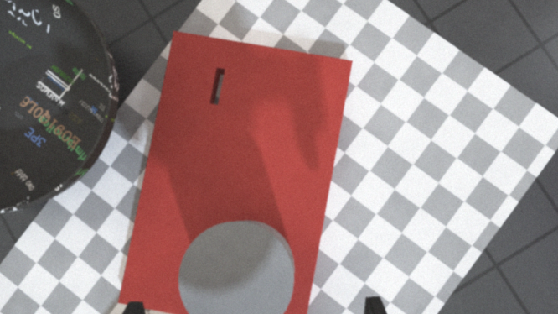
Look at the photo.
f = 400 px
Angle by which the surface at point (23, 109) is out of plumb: 90 degrees
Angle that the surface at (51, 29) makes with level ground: 42 degrees
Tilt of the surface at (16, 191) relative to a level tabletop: 47 degrees
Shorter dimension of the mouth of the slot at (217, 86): 0.5 cm
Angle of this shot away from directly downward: 9 degrees
